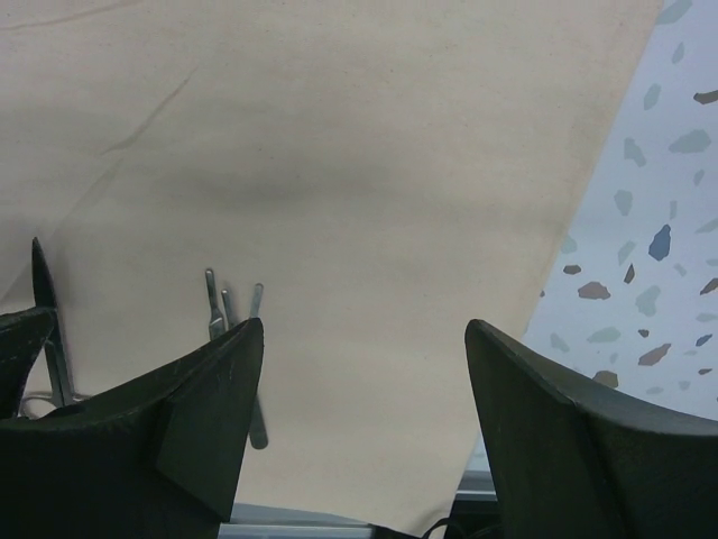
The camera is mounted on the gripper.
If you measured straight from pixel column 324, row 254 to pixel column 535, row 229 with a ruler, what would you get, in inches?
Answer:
4.5 in.
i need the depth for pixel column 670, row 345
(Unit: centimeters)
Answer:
28.0 cm.
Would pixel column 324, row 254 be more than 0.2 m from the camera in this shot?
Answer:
Yes.
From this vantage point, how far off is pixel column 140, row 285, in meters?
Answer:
0.237 m.
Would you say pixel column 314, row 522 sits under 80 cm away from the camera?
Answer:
Yes.
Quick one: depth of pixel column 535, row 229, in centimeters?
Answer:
23.6 cm.
